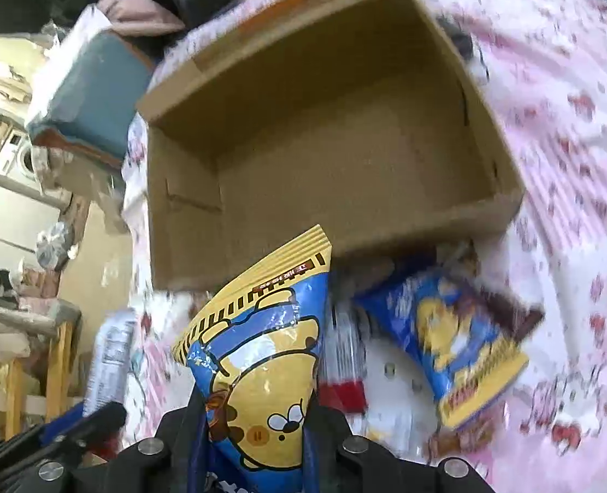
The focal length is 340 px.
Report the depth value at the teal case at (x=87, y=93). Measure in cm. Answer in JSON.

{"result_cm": 55.0}

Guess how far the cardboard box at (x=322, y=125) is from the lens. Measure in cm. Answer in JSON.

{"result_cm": 33.1}

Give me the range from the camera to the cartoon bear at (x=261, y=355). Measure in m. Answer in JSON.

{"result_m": 0.096}

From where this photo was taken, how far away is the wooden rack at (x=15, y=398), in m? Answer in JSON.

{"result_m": 1.038}

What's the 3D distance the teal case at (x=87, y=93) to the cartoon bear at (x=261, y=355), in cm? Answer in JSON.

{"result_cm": 72.5}

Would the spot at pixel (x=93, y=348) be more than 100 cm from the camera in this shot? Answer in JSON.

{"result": true}

